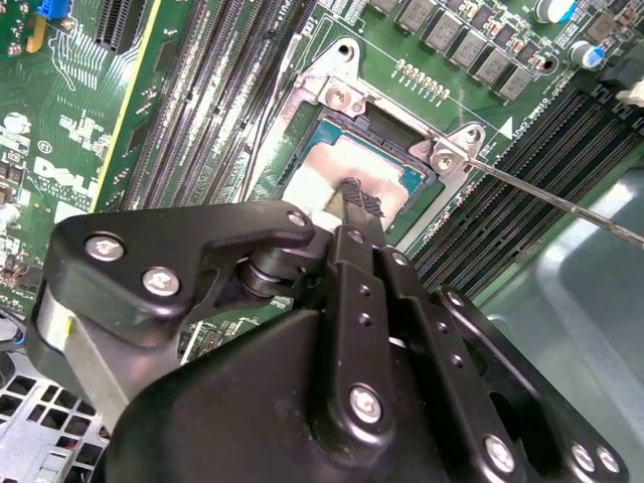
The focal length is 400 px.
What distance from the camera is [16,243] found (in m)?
0.179

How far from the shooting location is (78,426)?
0.236 meters

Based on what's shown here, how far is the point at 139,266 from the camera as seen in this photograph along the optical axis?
2.76 inches

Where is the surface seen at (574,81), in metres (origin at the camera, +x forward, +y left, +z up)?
(0.136, -0.087, 0.055)

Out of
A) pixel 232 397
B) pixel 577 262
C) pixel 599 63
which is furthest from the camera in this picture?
pixel 577 262

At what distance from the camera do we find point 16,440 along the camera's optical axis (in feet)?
0.714

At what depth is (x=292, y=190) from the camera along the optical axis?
0.509 feet

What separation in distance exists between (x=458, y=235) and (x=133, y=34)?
144 millimetres

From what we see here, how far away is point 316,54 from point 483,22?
5.5 cm

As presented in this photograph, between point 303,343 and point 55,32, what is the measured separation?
13.4 centimetres

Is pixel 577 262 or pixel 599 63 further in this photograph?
pixel 577 262

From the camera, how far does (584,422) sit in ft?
0.292

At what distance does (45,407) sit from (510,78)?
293mm

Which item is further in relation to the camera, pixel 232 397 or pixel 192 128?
pixel 192 128

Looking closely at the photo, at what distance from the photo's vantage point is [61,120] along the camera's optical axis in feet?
0.482

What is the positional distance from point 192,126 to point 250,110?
0.022m

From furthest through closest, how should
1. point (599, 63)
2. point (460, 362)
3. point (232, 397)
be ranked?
point (599, 63), point (460, 362), point (232, 397)

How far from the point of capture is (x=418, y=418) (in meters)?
0.074

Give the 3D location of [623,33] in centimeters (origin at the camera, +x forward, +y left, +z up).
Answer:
(12.9, -9.9, 6.7)

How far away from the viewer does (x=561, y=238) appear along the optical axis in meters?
0.172

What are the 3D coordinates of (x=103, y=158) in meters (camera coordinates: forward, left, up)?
(0.156, 0.085, 0.032)
